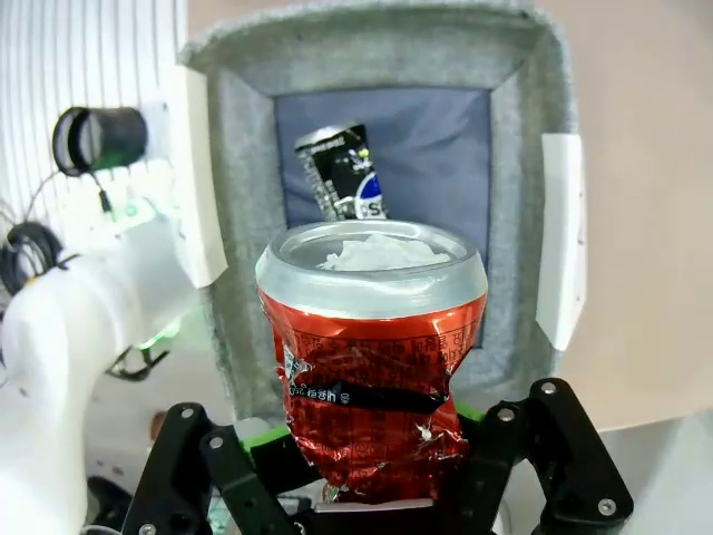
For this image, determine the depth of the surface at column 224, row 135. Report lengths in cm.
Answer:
Approximately 25.6 cm.
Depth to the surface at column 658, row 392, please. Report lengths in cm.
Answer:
Roughly 35.2 cm from the viewpoint.
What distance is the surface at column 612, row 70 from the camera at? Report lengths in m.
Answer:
Looks like 0.257 m.
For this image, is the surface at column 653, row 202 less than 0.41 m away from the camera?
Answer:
yes
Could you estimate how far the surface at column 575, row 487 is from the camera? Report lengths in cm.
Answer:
Its depth is about 7.3 cm.
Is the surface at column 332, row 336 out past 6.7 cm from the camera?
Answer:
yes
